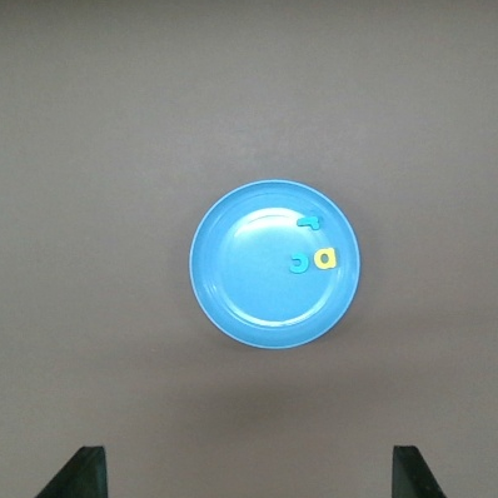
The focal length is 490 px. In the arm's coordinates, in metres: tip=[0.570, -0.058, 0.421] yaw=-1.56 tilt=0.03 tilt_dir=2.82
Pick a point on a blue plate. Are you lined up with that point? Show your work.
Blue plate: pixel (273, 260)
Going straight down, the gripper lands at: (277, 282)
Error right in the image ≈ -0.005 m
Error up in the image ≈ 0.026 m
Image right, in the arm's axes = (cos(yaw), sin(yaw)) = (cos(-1.56), sin(-1.56)) = (0.011, -1.000)
Image up, in the arm's axes = (-sin(yaw), cos(yaw)) = (1.000, 0.011)
Move = error right · image right + error up · image up = -0.005 · (0.011, -1.000) + 0.026 · (1.000, 0.011) = (0.026, 0.005) m
New position = tip + move = (0.570, -0.058) + (0.026, 0.005) = (0.596, -0.053) m
Distance to move = √(0.026² + 0.005²) = 0.026 m
Lined up (within 0.02 m)? 0.026 ≥ 0.02, so no
